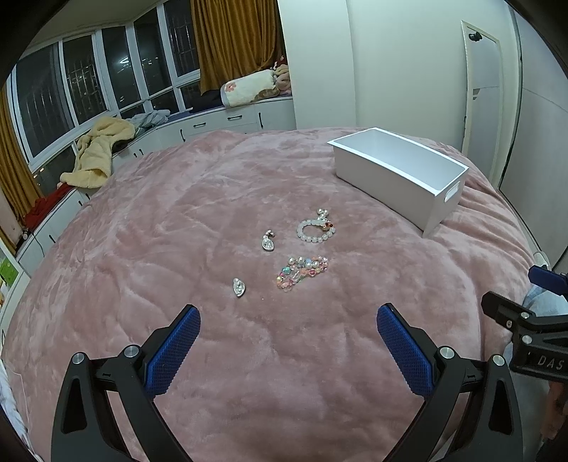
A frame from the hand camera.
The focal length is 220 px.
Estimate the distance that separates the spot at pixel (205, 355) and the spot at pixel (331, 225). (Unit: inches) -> Around 12.2 in.
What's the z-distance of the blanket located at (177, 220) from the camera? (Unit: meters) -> Around 0.442 m.
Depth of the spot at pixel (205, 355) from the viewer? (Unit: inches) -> Around 10.3 in.
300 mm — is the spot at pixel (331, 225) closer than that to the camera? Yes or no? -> No.
